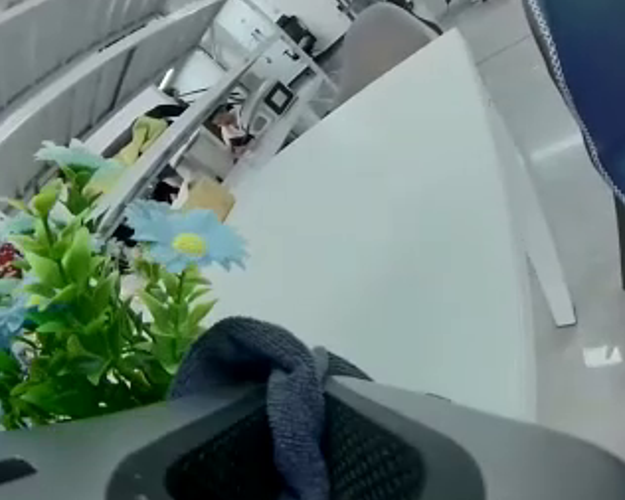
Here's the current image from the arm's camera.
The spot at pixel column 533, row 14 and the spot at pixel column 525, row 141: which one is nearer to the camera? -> spot at pixel column 533, row 14
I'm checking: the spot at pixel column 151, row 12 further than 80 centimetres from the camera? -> yes
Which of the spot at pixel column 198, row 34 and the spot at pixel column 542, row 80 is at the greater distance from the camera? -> spot at pixel column 198, row 34
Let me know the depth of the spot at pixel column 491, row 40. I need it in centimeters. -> 167.4
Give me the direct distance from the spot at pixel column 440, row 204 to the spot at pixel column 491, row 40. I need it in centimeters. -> 241.4
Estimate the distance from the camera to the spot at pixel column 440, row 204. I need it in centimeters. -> 17.8
